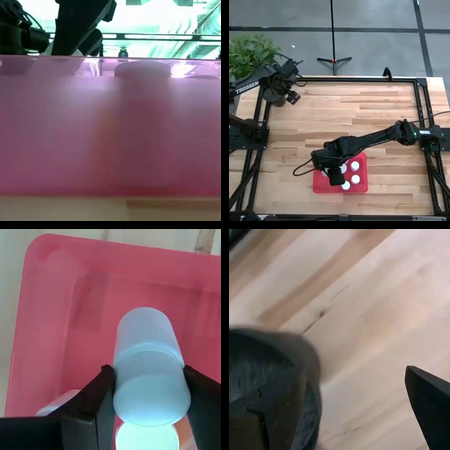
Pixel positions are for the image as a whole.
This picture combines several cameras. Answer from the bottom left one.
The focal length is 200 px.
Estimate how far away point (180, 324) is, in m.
0.198
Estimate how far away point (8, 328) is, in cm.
22.0
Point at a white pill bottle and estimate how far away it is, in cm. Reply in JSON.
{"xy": [148, 367], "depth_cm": 8.7}
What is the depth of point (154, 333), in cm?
10.6
